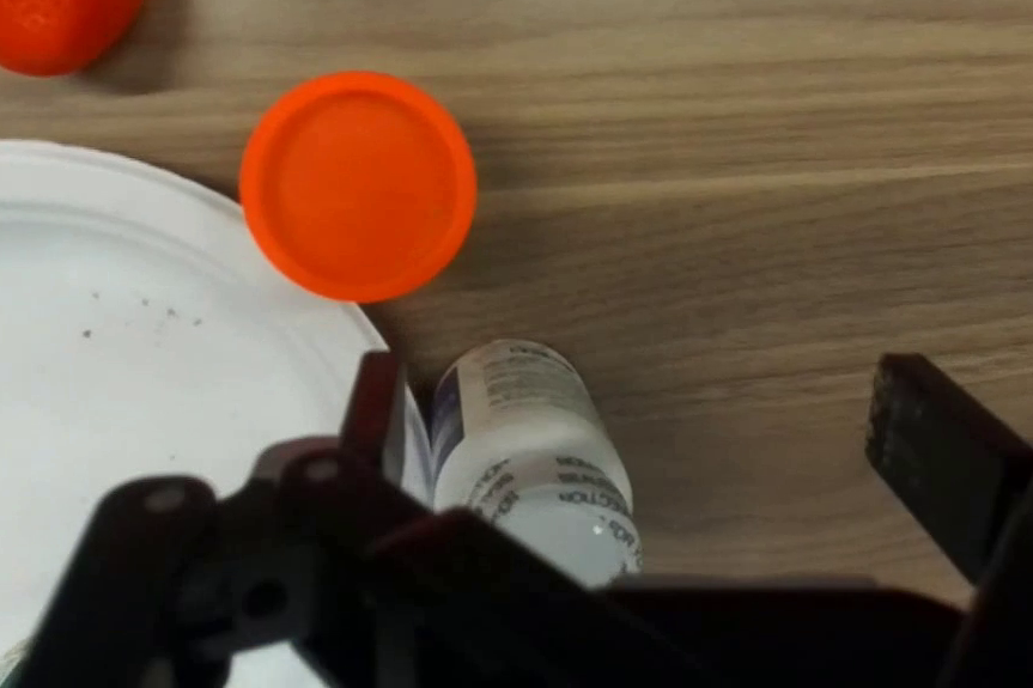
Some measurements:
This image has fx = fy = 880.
the white pill bottle at column 533, row 448 ↔ the orange-lidded tub at column 357, row 184 distance (meters) = 0.07
the orange-lidded tub at column 357, row 184 width estimate (meters) = 0.05
distance camera to the orange-lidded tub at column 357, row 184 (meters) = 0.19
